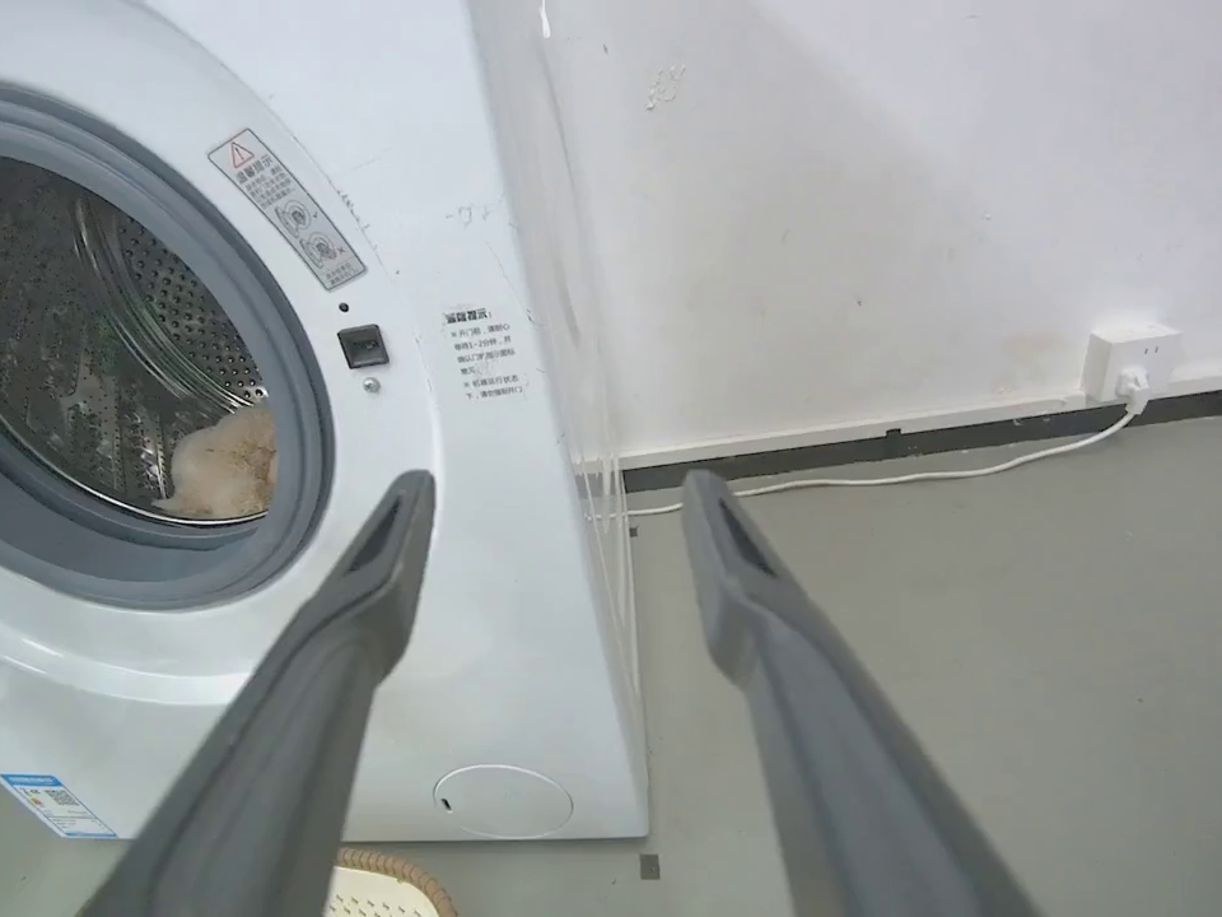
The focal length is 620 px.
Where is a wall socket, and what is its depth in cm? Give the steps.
Location: (1123, 345)
Edges: (1086, 362), (1176, 362)
Apparent size = 1176 - 1086 = 90 px
Real size ≈ 11.2 cm
Distance = focal length × real size / apparent size = 620 × 11.2 / 90 = 77.2 cm
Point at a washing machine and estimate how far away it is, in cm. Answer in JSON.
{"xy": [167, 218], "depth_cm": 30.0}
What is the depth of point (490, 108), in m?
0.252
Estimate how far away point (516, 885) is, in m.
0.537
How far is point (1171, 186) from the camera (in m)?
0.697
